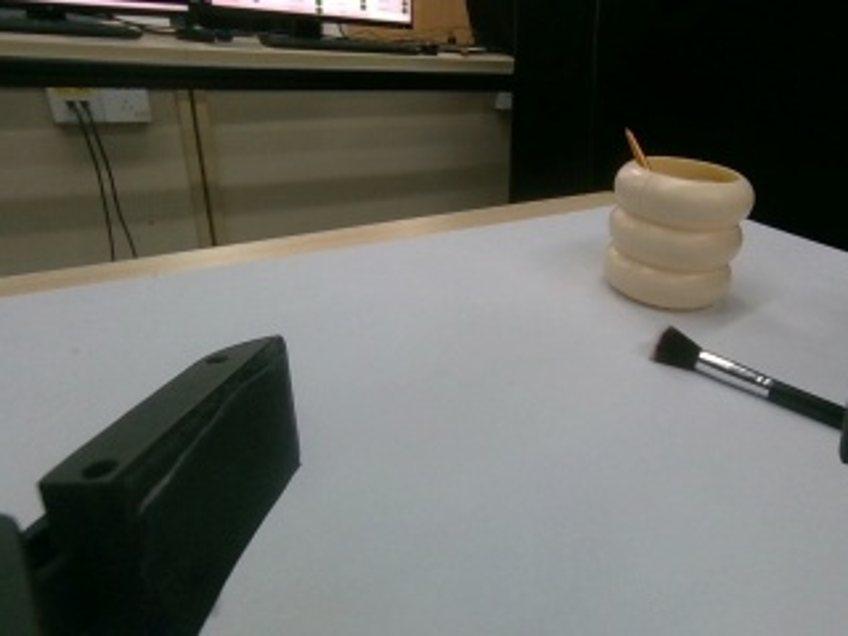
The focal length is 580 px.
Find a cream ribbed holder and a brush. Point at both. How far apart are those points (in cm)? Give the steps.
Cream ribbed holder: at (685, 197), depth ~ 39.4 cm
Brush: at (682, 353), depth ~ 36.1 cm
Difference across the image ~ 10.6 cm
Depth difference = 39.4 - 36.1 = 3.3 cm
Total distance = sqrt(difference across the image**2 + depth difference**2) = sqrt(10.6**2 + 3.3**2) = 11.1 cm
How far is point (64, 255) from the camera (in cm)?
127.9
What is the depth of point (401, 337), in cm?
36.6
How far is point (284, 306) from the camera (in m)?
0.390
